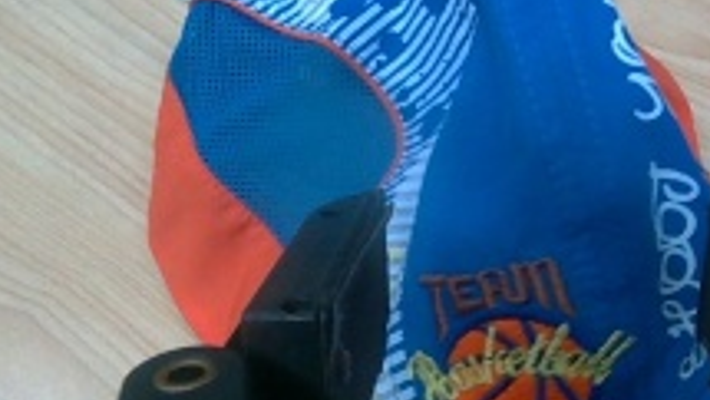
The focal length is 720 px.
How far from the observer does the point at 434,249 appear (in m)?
0.148

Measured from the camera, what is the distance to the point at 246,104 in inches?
8.47

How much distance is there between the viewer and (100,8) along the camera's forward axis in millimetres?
297

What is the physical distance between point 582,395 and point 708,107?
141 mm

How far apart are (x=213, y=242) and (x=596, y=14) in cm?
13.0

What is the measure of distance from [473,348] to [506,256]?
0.072 ft

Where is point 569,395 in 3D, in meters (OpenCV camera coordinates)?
(0.044, 0.040, 0.143)

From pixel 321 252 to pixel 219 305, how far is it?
0.452ft

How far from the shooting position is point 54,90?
0.280 m

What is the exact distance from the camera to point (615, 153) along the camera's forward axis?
13.2cm

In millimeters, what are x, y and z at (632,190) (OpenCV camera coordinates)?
(54, -2, 134)

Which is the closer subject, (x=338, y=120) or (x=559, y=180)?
(x=559, y=180)

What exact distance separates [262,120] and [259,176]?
0.64 inches

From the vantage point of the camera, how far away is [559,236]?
13.3 centimetres

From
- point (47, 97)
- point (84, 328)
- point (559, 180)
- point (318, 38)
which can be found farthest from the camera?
point (47, 97)

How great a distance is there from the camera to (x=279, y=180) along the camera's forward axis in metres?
0.212

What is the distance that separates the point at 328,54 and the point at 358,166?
1.31 inches

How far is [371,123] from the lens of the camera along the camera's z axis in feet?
0.688

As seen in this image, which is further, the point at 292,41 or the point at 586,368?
the point at 292,41

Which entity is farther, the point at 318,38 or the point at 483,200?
the point at 318,38

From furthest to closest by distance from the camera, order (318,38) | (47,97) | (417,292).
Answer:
(47,97)
(318,38)
(417,292)

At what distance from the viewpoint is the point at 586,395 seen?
14.2cm

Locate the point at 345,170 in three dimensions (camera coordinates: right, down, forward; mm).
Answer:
(-2, -8, 209)
